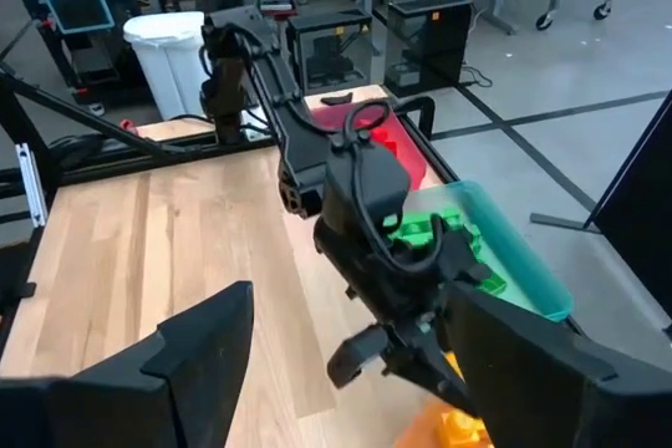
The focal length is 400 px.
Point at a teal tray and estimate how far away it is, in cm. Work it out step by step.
Pixel: (535, 291)
Endpoints: (431, 188), (568, 314)
Size in the image = √((568 - 431)² + (314 - 188)²) = 186 px
Physical size ≈ 25.9 cm
Depth = focal length · physical size / size in the image = 400 · 25.9 / 186 = 55.7 cm
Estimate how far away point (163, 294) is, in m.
0.60
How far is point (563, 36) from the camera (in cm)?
317.5
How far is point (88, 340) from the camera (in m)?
0.55
